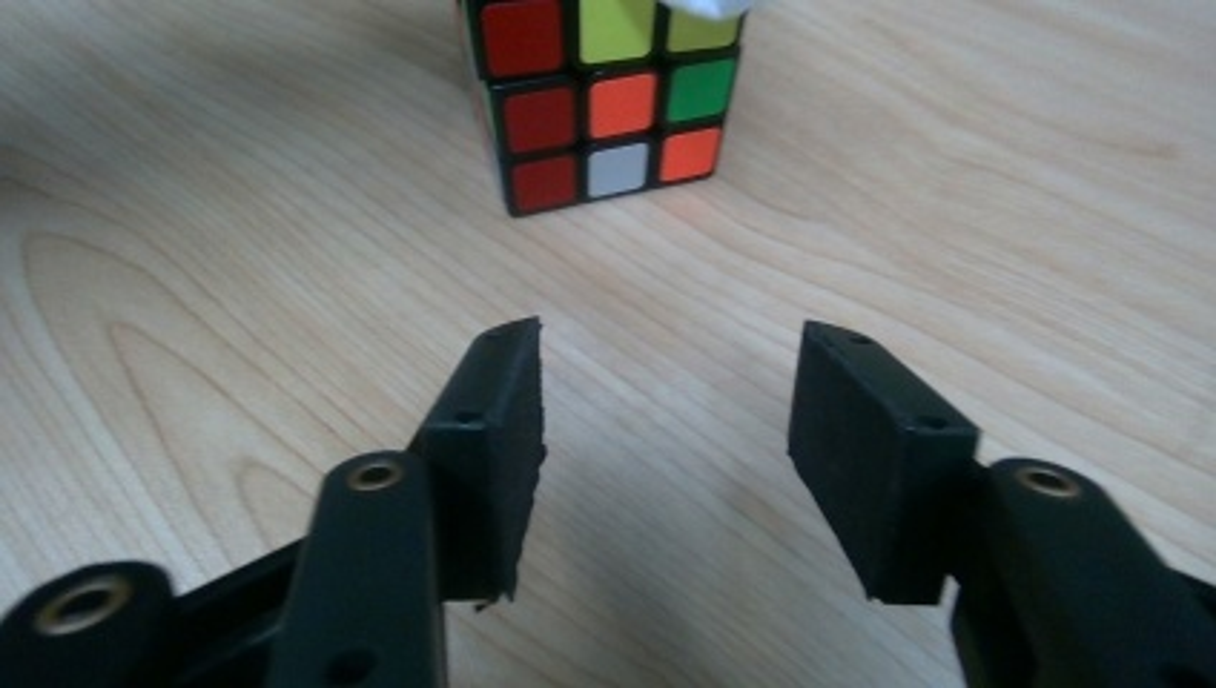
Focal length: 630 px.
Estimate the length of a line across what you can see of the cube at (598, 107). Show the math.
Actual span ≈ 5.7 cm
Endpoints: (480, 107), (727, 107)
Apparent span = 727 − 480 = 247 px
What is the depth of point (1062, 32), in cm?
21.0
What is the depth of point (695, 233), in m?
0.156
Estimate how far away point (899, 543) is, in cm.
7.0
